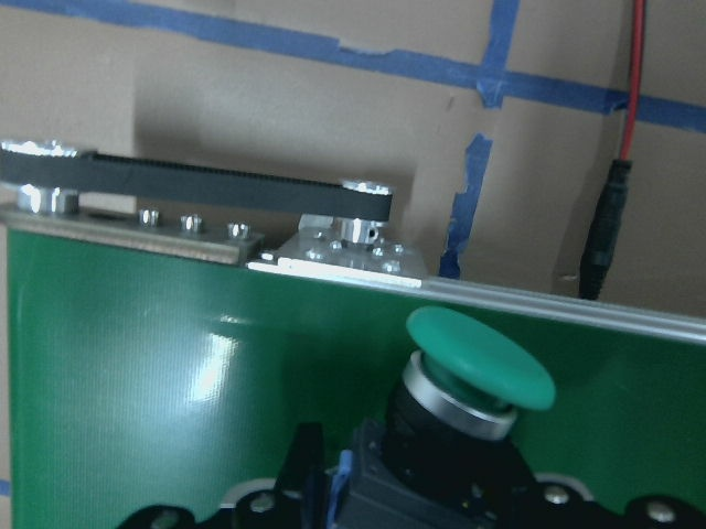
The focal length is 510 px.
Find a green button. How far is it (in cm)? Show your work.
Pixel: (464, 346)
Edge pixels: (407, 320), (555, 394)
Size in the image = sqrt((555 - 407)**2 + (394 - 320)**2) = 165 px
True size ~ 4.1 cm
Distance = focal length * true size / size in the image = 510 * 4.1 / 165 = 12.7 cm
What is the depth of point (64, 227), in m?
0.152
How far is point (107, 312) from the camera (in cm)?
15.8
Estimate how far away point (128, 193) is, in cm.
15.7
